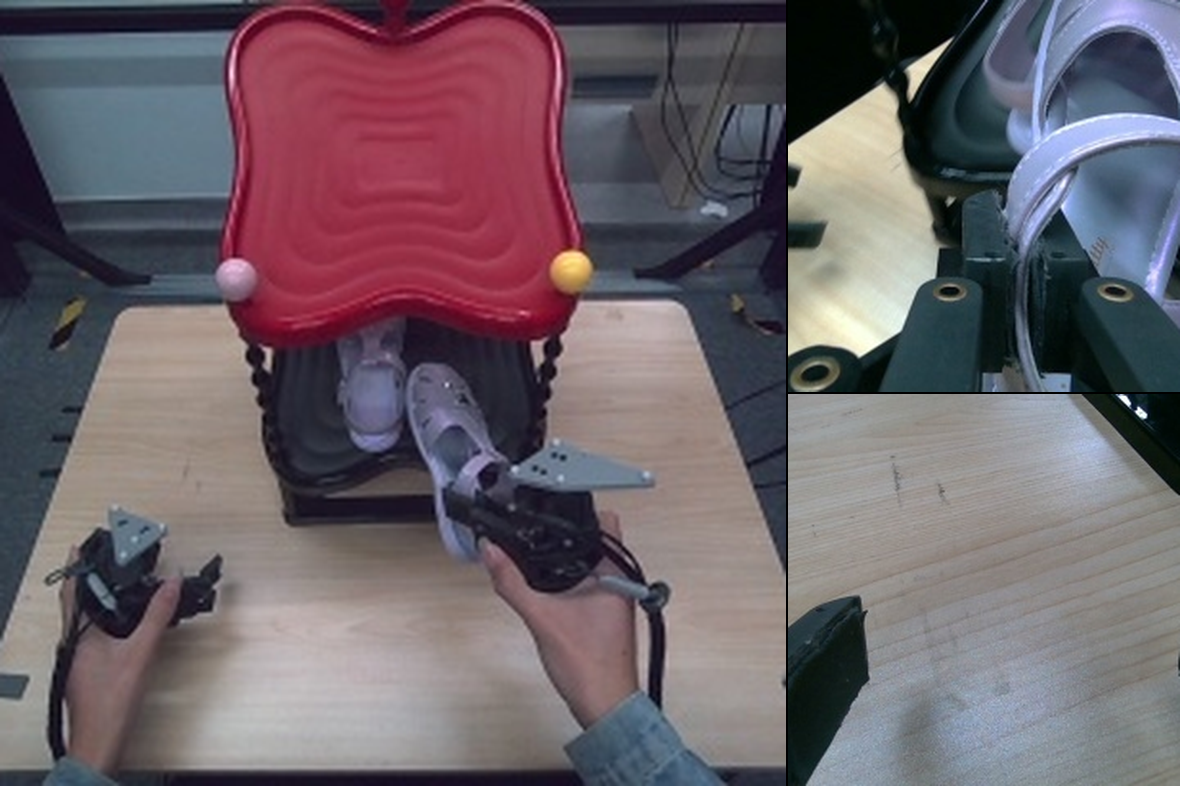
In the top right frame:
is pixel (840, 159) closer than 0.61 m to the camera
yes
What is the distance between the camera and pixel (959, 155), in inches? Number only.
10.5
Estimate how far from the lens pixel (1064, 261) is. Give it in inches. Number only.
3.1
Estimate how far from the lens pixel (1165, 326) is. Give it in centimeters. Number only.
6.4
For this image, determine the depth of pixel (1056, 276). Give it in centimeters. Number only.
7.9
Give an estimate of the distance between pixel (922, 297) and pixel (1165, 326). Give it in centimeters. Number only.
3.9
